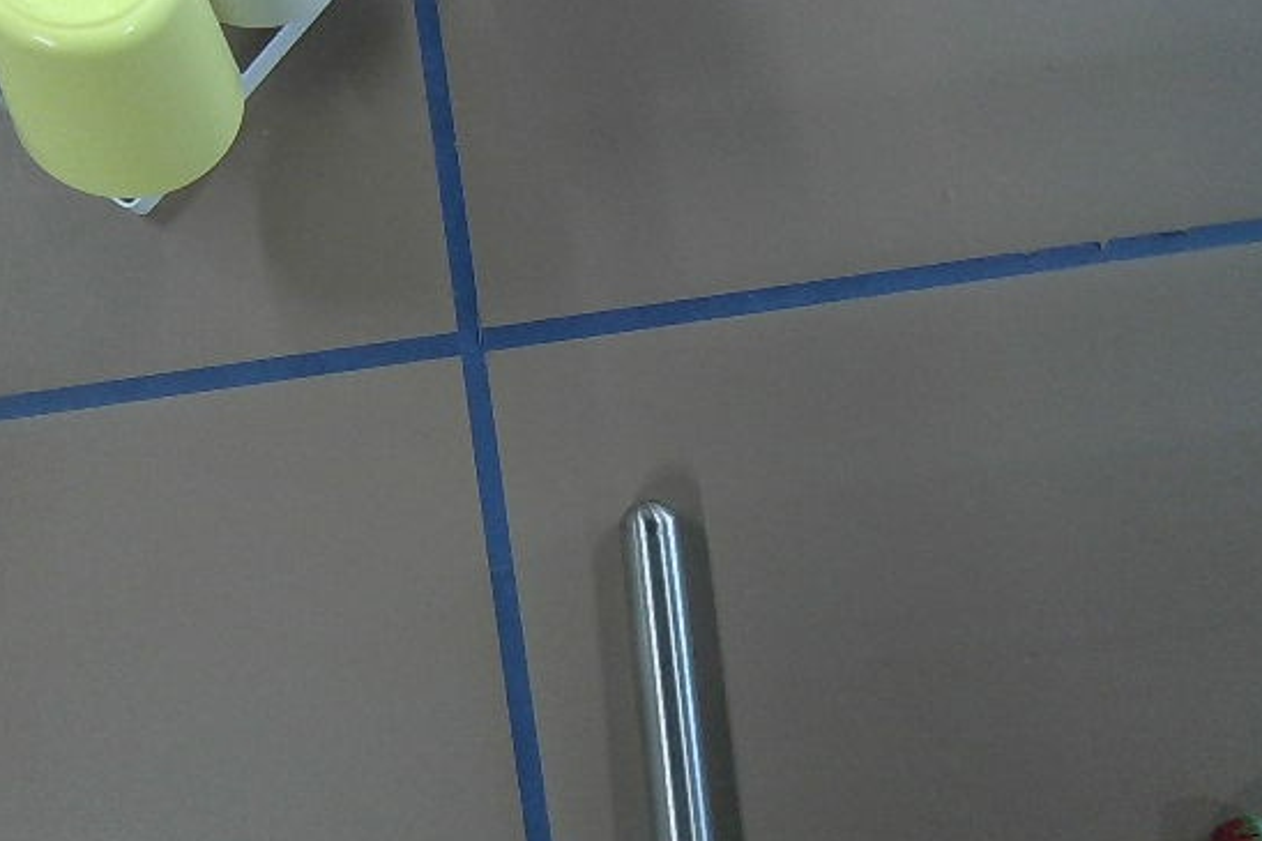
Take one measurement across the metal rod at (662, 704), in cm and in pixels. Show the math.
Physical size ~ 2.1 cm
Edges: (643, 706), (698, 701)
Size in pixels = sqrt((698 - 643)**2 + (706 - 701)**2) = 55 px
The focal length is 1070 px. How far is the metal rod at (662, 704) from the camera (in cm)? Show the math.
Distance = focal length * physical size / size in pixels = 1070 * 2.1 / 55 = 40.9 cm
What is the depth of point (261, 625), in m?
0.43
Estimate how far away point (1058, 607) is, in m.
0.43
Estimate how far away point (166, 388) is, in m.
0.44
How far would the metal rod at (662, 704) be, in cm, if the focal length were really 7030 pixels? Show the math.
Distance = focal length * physical size / size in pixels = 7030 * 2.1 / 55 = 268.4 cm
